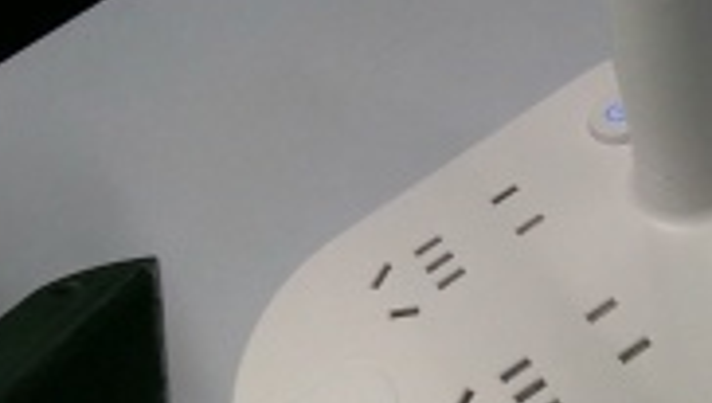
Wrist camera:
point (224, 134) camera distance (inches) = 12.9
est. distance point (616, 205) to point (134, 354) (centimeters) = 14.6
